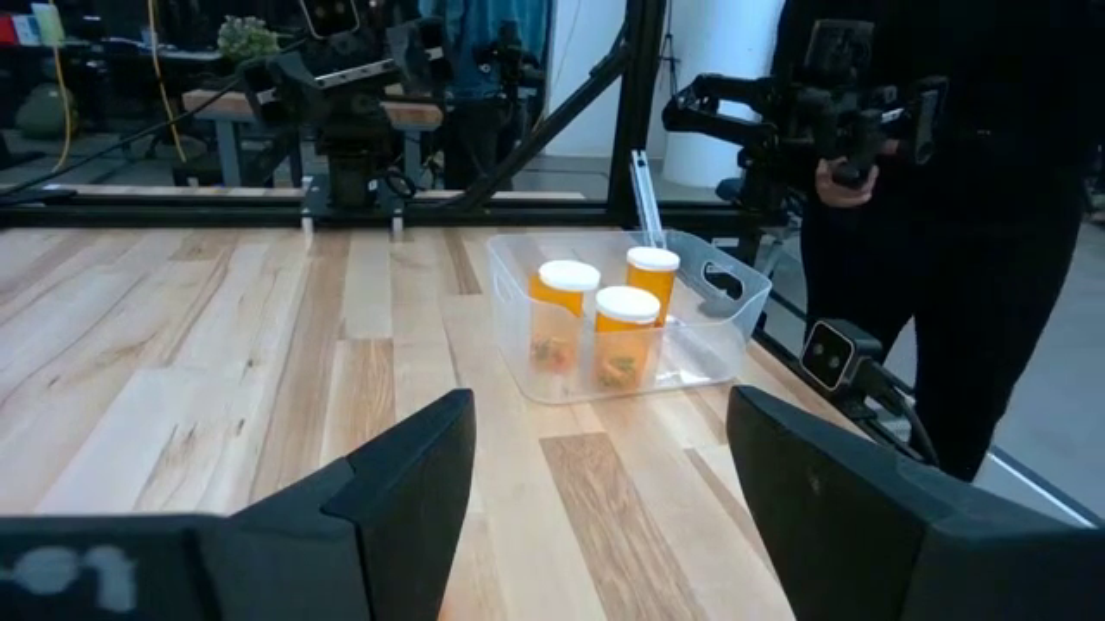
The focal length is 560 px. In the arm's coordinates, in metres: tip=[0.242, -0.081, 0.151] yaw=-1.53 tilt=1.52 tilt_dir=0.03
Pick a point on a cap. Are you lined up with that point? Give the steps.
Cap: pixel (653, 259)
Spot straight below the gripper: below the picture
Offset right in the picture ≈ 0.069 m
Offset up in the picture ≈ 0.324 m
Picture right, in the arm's axes = (cos(yaw), sin(yaw)) = (cos(-1.53), sin(-1.53)) = (0.041, -0.999)
Picture up, in the arm's axes = (-sin(yaw), cos(yaw)) = (0.999, 0.041)
Move = offset right · picture right + offset up · picture up = 0.069 · (0.041, -0.999) + 0.324 · (0.999, 0.041) = (0.327, -0.056) m
Target = tip + move = (0.242, -0.081) + (0.327, -0.056) = (0.569, -0.137) m
Distance to move = √(0.327² + (-0.056)²) = 0.332 m
Lined up (within 0.02 m)? 0.332 ≥ 0.02, so no
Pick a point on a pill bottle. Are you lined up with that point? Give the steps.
Pill bottle: pixel (627, 307)
Spot straight below the gripper: below the picture
Offset right in the picture ≈ 0.046 m
Offset up in the picture ≈ 0.271 m
Picture right, in the arm's axes = (cos(yaw), sin(yaw)) = (cos(-1.53), sin(-1.53)) = (0.041, -0.999)
Picture up, in the arm's axes = (-sin(yaw), cos(yaw)) = (0.999, 0.041)
Move = offset right · picture right + offset up · picture up = 0.046 · (0.041, -0.999) + 0.271 · (0.999, 0.041) = (0.273, -0.035) m
Target = tip + move = (0.242, -0.081) + (0.273, -0.035) = (0.515, -0.116) m
Distance to move = √(0.273² + (-0.035)²) = 0.275 m
Lined up (within 0.02 m)? 0.275 ≥ 0.02, so no
